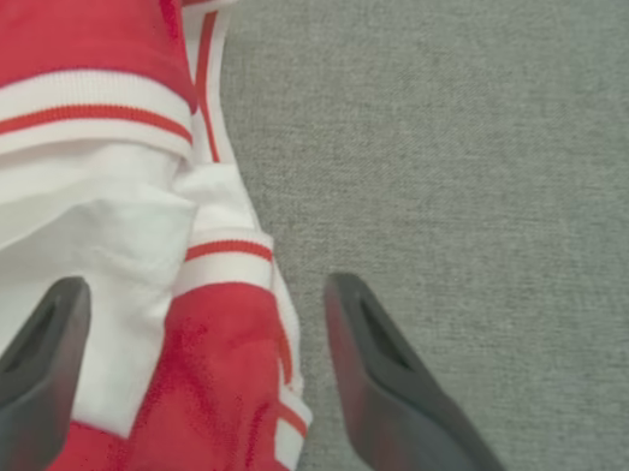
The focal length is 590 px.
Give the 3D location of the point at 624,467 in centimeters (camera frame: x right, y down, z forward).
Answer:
(6.9, 5.3, 15.0)

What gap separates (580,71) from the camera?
0.21 metres

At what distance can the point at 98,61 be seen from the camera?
5.06 inches

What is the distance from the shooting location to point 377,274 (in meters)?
0.16

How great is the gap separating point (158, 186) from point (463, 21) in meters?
0.14

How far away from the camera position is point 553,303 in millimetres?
167

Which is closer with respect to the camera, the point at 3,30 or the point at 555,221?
the point at 3,30

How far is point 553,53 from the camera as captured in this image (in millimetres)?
216

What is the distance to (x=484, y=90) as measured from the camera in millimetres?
201

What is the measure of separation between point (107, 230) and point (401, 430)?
6.8 centimetres

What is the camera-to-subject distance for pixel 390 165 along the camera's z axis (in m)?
0.18

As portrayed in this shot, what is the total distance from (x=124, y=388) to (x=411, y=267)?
8.3 centimetres

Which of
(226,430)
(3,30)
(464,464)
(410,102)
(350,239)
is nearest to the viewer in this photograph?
(464,464)

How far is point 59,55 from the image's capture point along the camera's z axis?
0.421ft

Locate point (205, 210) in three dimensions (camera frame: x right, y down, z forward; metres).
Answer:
(-0.025, -0.006, 0.137)

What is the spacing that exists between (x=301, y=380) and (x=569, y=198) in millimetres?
97

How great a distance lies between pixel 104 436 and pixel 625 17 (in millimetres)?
223

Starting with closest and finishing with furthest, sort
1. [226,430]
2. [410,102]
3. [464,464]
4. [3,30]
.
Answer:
[464,464]
[226,430]
[3,30]
[410,102]

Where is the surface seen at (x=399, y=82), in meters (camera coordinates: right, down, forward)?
(0.026, -0.048, 0.197)

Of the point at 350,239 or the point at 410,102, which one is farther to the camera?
the point at 410,102

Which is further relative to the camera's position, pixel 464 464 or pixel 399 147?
pixel 399 147

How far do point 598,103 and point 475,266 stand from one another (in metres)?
0.08

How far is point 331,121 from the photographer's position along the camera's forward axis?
0.605 feet
